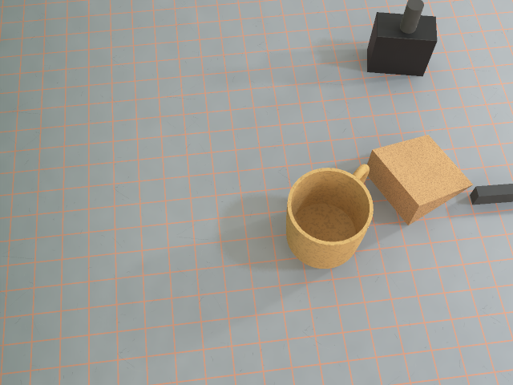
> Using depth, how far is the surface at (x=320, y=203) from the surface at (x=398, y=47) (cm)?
22.4
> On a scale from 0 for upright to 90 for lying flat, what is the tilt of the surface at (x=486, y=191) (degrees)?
89
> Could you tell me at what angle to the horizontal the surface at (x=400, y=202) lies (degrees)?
90
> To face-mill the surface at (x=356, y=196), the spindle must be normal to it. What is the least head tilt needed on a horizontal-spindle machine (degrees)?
1
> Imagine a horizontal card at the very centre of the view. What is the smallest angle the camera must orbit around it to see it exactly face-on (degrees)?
27
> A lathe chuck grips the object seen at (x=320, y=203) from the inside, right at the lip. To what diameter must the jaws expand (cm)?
8.2
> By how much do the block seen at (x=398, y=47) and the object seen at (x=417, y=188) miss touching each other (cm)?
9.1
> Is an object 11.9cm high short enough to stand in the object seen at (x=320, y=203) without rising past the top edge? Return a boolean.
False
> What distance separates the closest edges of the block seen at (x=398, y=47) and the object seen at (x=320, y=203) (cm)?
17.2
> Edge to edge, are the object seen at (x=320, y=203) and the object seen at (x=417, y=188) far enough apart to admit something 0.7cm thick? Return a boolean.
True
